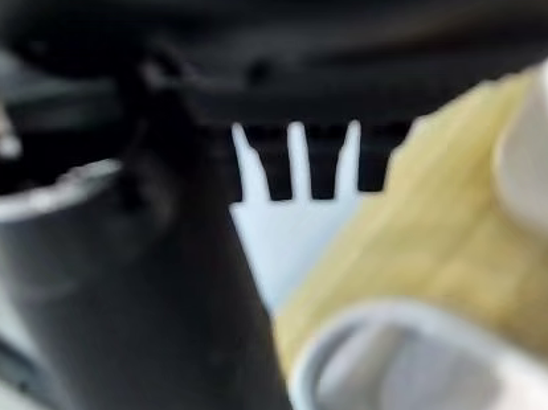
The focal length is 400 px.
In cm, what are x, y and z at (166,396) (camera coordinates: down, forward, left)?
(3.5, 7.5, 1.9)

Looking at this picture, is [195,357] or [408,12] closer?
[408,12]

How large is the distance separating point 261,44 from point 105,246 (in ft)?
0.120

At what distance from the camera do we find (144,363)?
0.071m

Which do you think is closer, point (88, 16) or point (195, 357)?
point (88, 16)

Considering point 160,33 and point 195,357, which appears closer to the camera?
point 160,33

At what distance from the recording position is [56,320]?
6.7 centimetres

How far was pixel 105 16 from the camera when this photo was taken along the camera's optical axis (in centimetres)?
5.0

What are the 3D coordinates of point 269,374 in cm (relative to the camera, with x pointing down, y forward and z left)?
(3.6, 8.6, 0.1)

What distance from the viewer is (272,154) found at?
0.114 m

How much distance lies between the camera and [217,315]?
7.4cm

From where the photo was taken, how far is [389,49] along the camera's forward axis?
51 mm

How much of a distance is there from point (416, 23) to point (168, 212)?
0.044 metres

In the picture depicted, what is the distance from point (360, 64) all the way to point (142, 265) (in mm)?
44

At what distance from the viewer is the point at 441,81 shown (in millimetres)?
57

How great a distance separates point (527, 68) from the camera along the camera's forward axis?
0.053 metres

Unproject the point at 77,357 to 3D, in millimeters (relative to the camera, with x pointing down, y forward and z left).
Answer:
(25, 70, 32)

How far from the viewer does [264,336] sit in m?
0.085

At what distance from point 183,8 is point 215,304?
4.8 cm

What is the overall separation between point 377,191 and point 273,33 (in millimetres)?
89

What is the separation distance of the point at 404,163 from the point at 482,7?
9.59 inches
